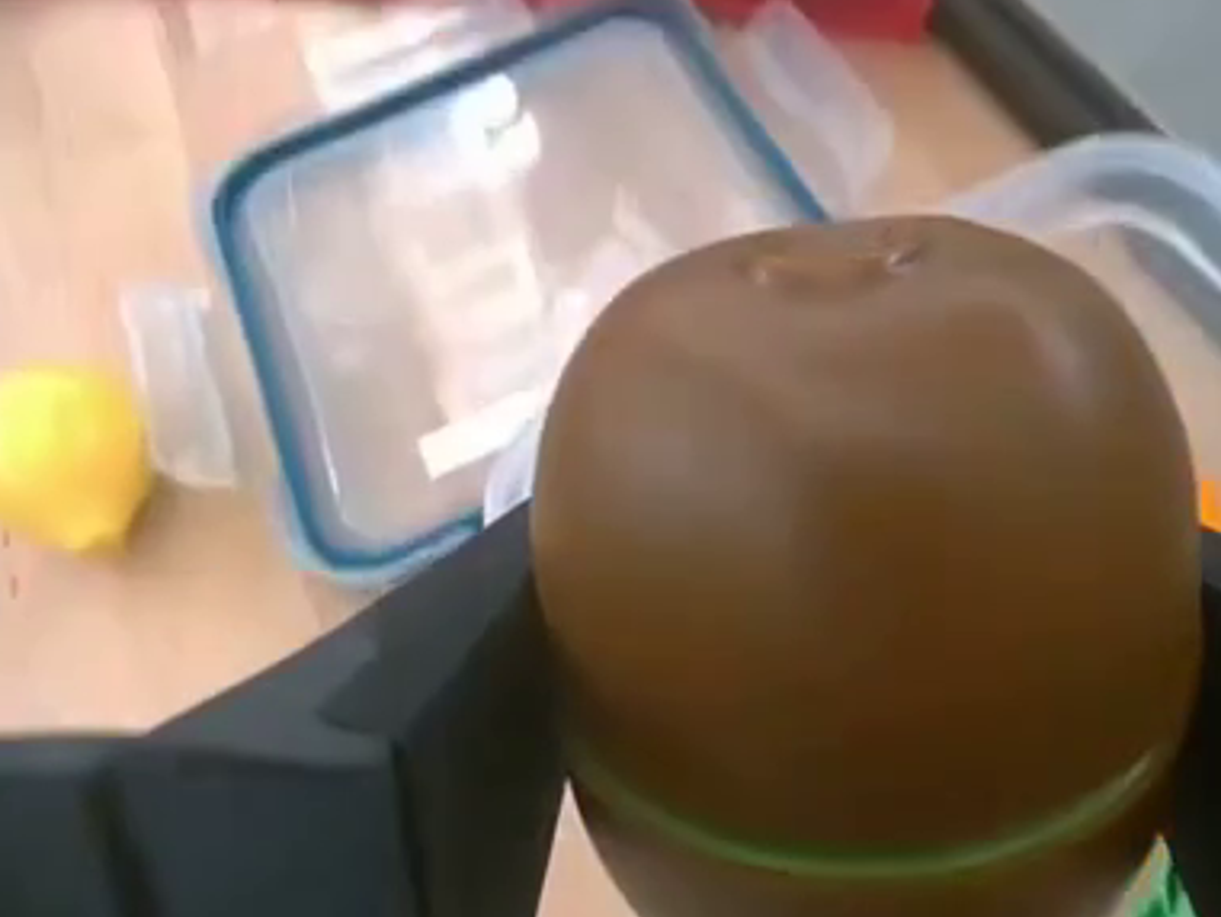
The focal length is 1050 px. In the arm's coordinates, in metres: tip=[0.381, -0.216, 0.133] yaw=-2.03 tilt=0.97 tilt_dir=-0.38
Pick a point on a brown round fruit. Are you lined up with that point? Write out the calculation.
Brown round fruit: pixel (863, 569)
Where the gripper would land if lowered vertically: (838, 565)
Gap right in the picture: about 0.002 m
Gap up in the picture: about -0.019 m
Picture right, in the arm's axes = (cos(yaw), sin(yaw)) = (cos(-2.03), sin(-2.03)) = (-0.443, -0.896)
Picture up, in the arm's axes = (-sin(yaw), cos(yaw)) = (0.896, -0.443)
Move = gap right * picture right + gap up * picture up = 0.002 * (-0.443, -0.896) + (-0.019) * (0.896, -0.443) = (-0.018, 0.007) m
Goal = tip + move = (0.381, -0.216) + (-0.018, 0.007) = (0.363, -0.209) m
Length of the move = sqrt((-0.018)^2 + 0.007^2) = 0.019 m
Lined up (within 0.02 m)? 0.019 < 0.02, so yes
